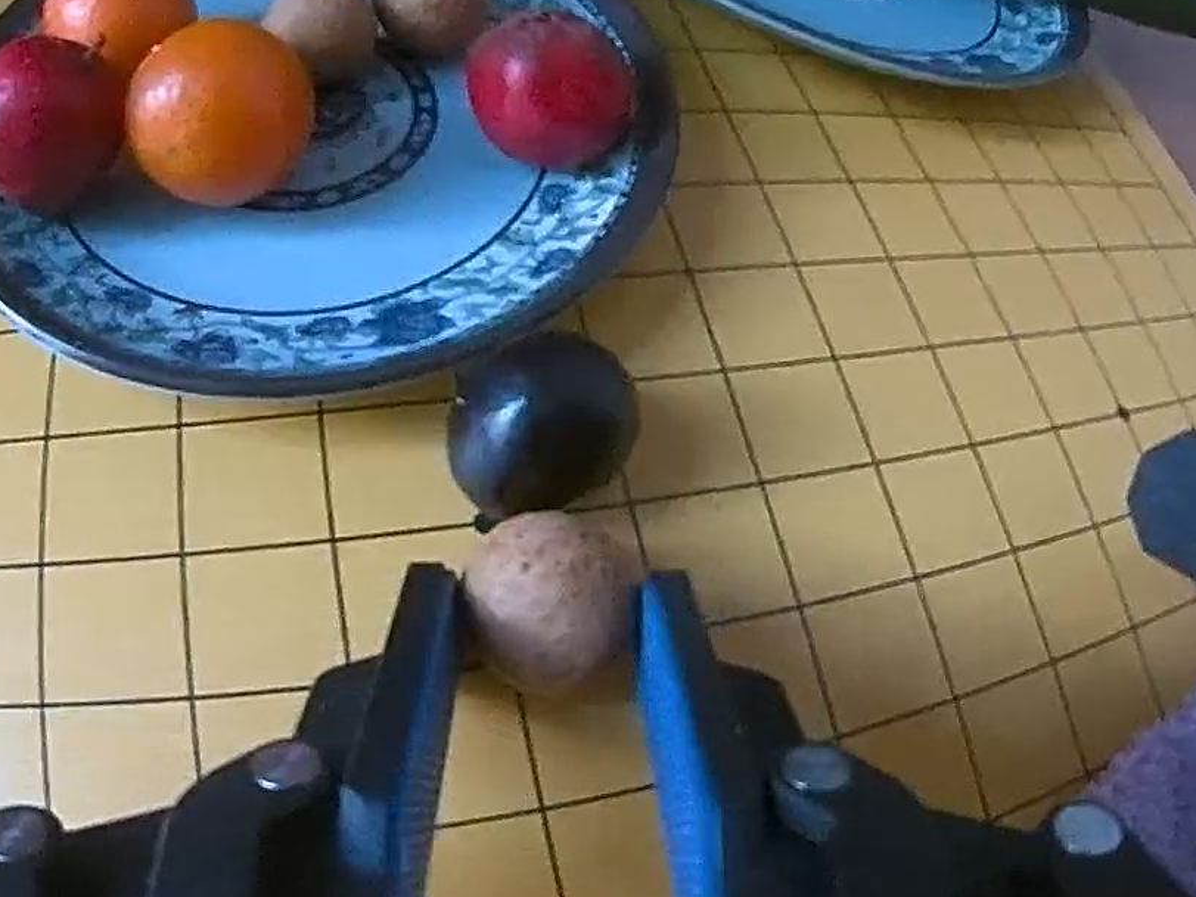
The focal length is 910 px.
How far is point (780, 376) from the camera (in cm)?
16.0
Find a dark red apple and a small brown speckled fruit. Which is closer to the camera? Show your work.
Dark red apple: pixel (546, 75), depth ≈ 15.1 cm
Small brown speckled fruit: pixel (546, 582), depth ≈ 11.0 cm
Depths: 11.0 < 15.1
Closer to the camera: small brown speckled fruit
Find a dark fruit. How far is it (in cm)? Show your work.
Position in the image: (546, 415)
Edges: (453, 472), (626, 375)
Apparent size = √((626 − 453)² + (472 − 375)²) = 198 px
Physical size ≈ 2.8 cm
Depth = focal length × physical size ÷ apparent size = 910 × 2.8 ÷ 198 = 12.9 cm
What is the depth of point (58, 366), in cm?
14.0
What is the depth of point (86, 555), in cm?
12.4
